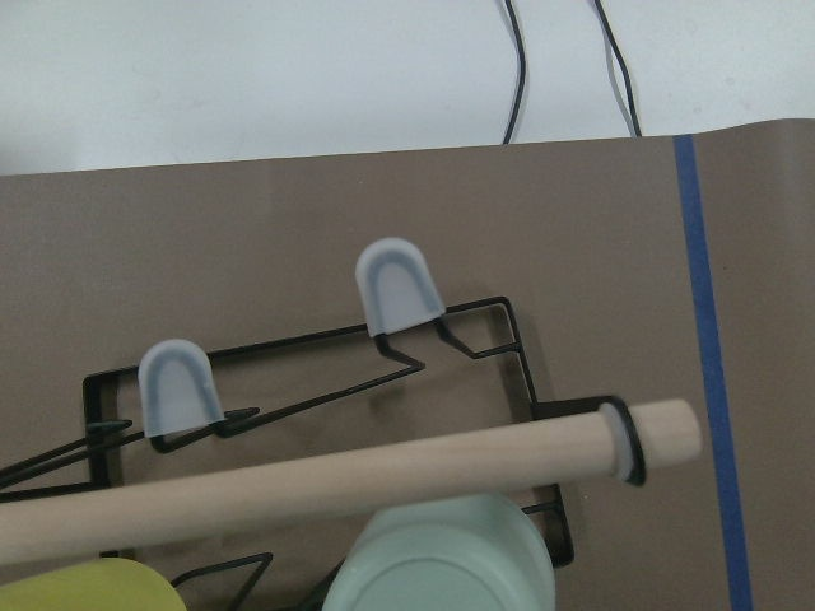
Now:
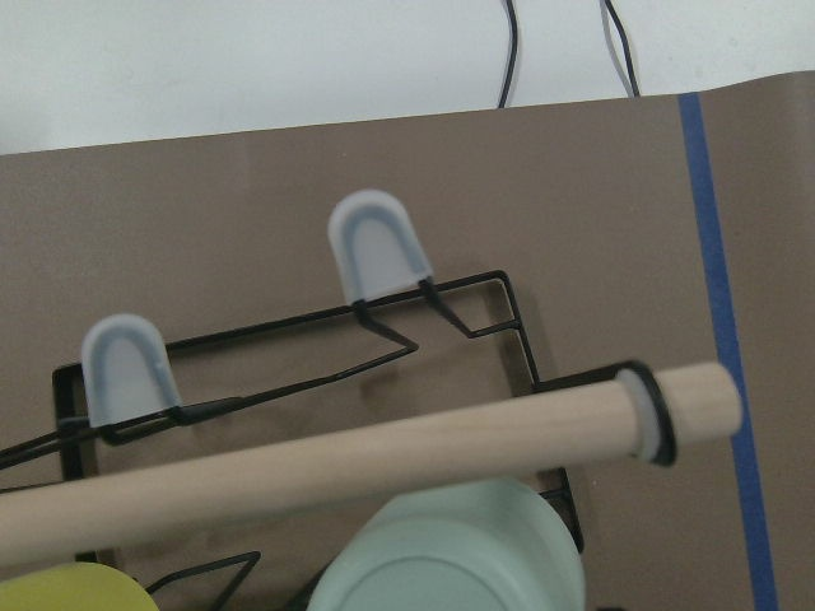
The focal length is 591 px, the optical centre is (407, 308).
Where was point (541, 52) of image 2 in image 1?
[547, 86]
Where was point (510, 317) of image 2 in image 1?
[511, 339]
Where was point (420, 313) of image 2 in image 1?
[429, 336]
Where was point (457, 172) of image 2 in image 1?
[465, 203]
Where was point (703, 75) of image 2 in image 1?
[700, 112]
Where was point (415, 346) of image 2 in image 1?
[423, 365]
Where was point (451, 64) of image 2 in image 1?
[461, 94]
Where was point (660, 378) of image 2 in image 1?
[634, 412]
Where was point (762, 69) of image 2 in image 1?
[756, 107]
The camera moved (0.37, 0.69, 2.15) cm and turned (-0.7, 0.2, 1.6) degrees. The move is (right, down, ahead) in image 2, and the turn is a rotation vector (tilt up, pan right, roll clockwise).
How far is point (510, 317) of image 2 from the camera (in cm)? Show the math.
Match in image 1: (511, 339)
Lens distortion: small
With the camera's turn undone = (511, 339) rotated by (0.7, -0.2, -1.6) degrees = (510, 329)
Parallax in y = 329 - 317 = 12 px
Pixels from centre = 329 - 308 = 21 px
Depth = (focal length * move down - pixels from centre * move ahead) / parallax = (591 * 0.69 - 21 * 2.15) / 12 = (407.79 - 45.15) / 12 = 362.64 / 12 = 30.2 cm
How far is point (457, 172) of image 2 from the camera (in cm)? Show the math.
Match in image 1: (465, 203)
Lens distortion: small
With the camera's turn undone = (465, 203) rotated by (0.7, -0.2, -1.6) degrees = (460, 194)
Parallax in y = 194 - 172 = 22 px
Pixels from centre = 194 - 308 = -114 px
Depth = (focal length * move down - pixels from centre * move ahead) / parallax = (591 * 0.69 - (-114) * 2.15) / 22 = (407.79 - (-245.1)) / 22 = 652.89 / 22 = 29.7 cm
